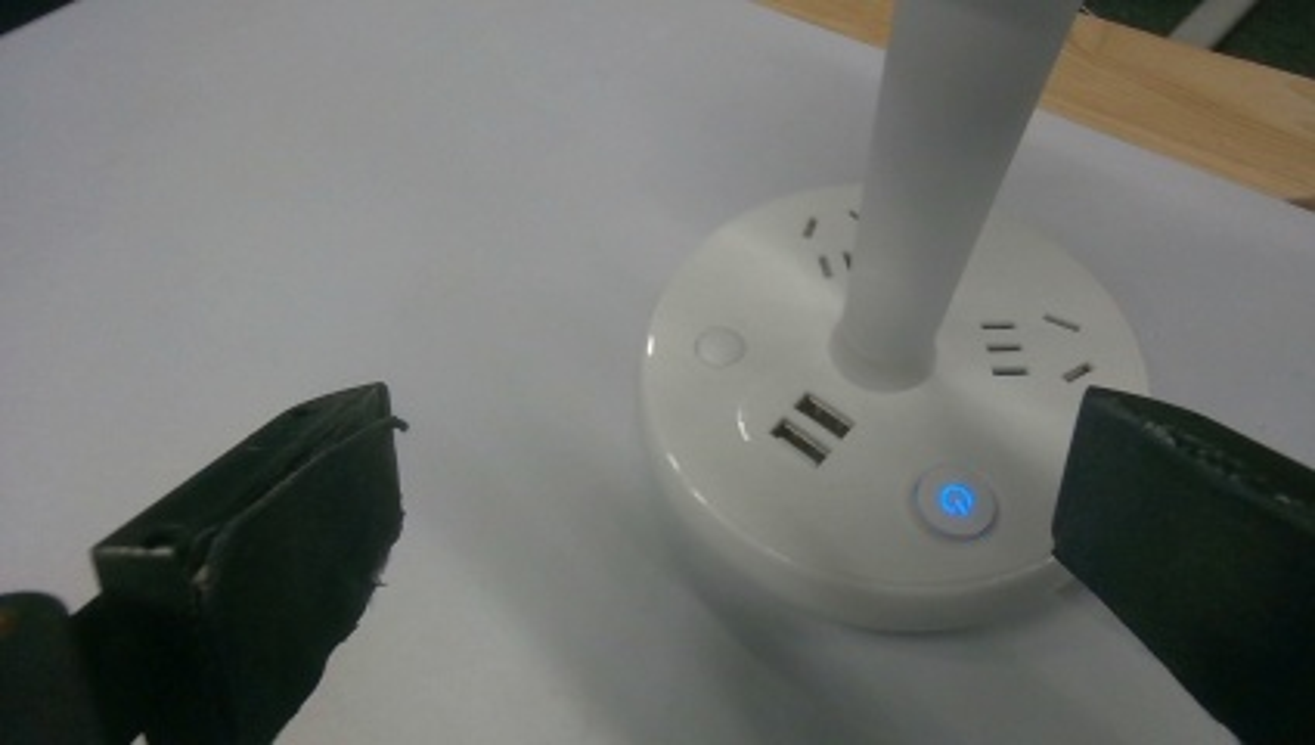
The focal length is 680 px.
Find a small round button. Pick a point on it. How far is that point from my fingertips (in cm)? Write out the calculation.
Where the fingertips would meet: at (709, 411), depth ≈ 11.2 cm
Small round button: at (956, 507), depth ≈ 13.8 cm
Forward = object depth − fingertip depth = 13.8 − 11.2 = 2.6 cm
Right of the fingertips ≈ 5.3 cm
Down from the fingertips ≈ 2.1 cm
Distance = √(forward² + right² + down²) = √(2.6² + 5.3² + 2.1²) = 6.3 cm
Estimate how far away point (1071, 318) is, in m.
0.159
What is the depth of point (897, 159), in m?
0.107
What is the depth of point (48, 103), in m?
0.315
